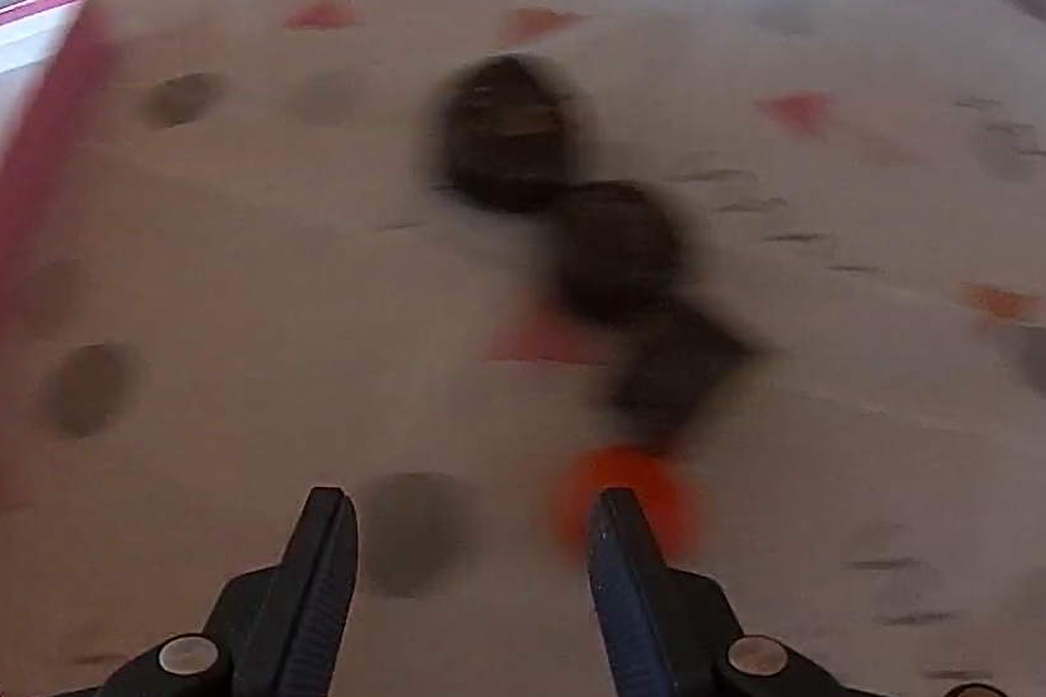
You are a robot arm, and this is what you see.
Quick check: the dark round fruit at (504,118) wider than 7 cm? Reply YES or NO.
=> NO
Tell me the distance from the viewpoint to the pink-rimmed shallow cardboard box at (0,91). Answer in centimetres.
=> ~29.4 cm
Can you measure the pink-rimmed shallow cardboard box at (0,91) to the dark round fruit at (504,118)? Answer in centimetres.
=> ~23.9 cm
please estimate depth for the dark round fruit at (504,118)
Answer in centimetres.
=> ~21.7 cm
